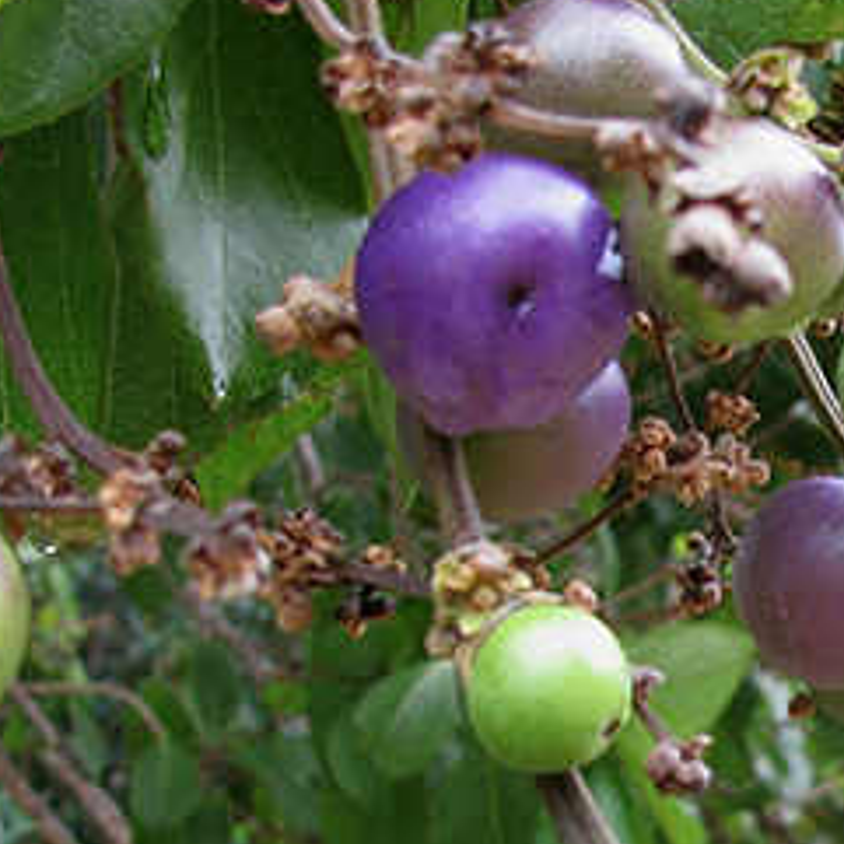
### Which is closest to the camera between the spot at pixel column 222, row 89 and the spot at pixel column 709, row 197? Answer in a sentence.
The spot at pixel column 222, row 89 and the spot at pixel column 709, row 197 differ in depth, and the closer of them is the spot at pixel column 709, row 197.

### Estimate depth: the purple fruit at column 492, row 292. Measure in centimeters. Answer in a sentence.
The camera sees the purple fruit at column 492, row 292 at a depth of 11.2 centimeters.

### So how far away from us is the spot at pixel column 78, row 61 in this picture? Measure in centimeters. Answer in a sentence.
Measured from the camera, the spot at pixel column 78, row 61 is 13.2 centimeters away.

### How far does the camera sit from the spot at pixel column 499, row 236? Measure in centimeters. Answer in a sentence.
In camera coordinates, the spot at pixel column 499, row 236 has a depth of 11.2 centimeters.

